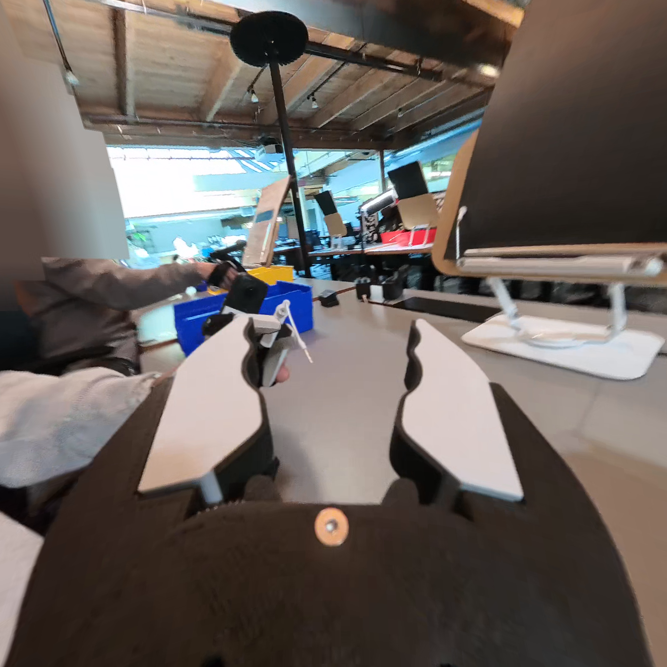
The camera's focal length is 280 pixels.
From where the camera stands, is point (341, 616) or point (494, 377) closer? Point (341, 616)
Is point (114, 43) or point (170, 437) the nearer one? Point (170, 437)
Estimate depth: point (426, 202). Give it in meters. 1.982 m
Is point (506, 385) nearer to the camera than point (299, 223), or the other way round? Point (506, 385)
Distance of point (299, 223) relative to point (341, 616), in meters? 1.859 m
